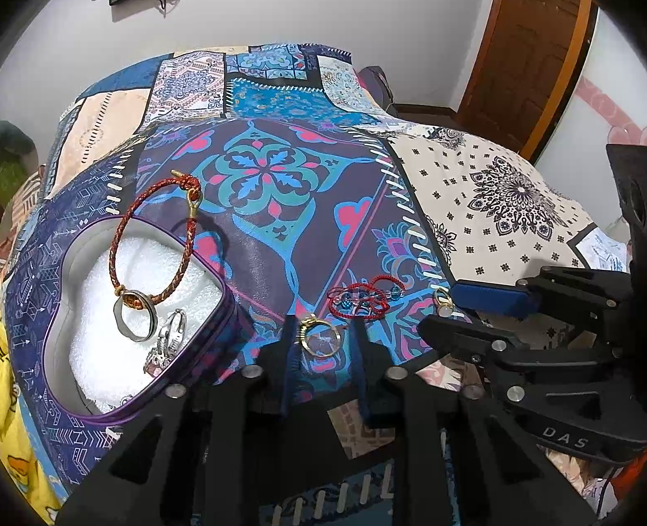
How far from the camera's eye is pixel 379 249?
15.3 centimetres

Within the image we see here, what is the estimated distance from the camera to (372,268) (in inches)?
5.78

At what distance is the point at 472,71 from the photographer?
125.9cm

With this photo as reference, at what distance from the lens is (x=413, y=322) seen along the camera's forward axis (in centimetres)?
13.3

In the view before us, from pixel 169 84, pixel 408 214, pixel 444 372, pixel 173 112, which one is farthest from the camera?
pixel 169 84

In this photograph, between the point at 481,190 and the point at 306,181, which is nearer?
the point at 306,181

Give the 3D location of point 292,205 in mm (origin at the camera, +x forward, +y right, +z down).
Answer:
(148, -18, -34)

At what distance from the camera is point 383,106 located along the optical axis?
3.808ft

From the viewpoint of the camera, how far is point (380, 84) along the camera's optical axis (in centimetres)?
114.6

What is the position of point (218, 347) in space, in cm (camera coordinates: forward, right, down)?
(9.8, -4.5, 3.6)

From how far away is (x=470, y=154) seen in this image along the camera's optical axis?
221mm

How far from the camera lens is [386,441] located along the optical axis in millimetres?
91

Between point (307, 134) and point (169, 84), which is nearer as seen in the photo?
point (307, 134)

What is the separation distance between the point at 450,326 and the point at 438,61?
202.0 cm

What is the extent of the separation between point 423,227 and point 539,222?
0.345 feet

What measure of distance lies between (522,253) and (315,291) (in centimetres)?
15.6

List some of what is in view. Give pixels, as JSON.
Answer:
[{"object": "brown door", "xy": [527, 64]}, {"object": "purple heart-shaped box", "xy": [209, 337]}, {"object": "silver ring", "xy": [134, 312]}, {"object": "gold ring", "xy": [320, 335]}, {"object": "red braided bracelet", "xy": [159, 239]}]

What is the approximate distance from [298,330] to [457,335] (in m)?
0.077
